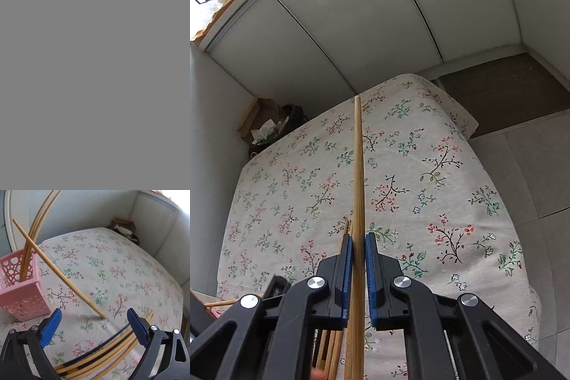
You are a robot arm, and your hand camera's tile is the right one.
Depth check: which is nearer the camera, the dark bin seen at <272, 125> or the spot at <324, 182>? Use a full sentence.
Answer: Checking the dark bin seen at <272, 125> against the spot at <324, 182>, the one with less depth is the spot at <324, 182>.
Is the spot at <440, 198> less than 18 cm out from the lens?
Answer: No
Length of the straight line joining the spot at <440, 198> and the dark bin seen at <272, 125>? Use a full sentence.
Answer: The 3D distance between the spot at <440, 198> and the dark bin seen at <272, 125> comes to 62.0 cm.
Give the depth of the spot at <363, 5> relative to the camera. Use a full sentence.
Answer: The estimated depth of the spot at <363, 5> from the camera is 54.3 cm.
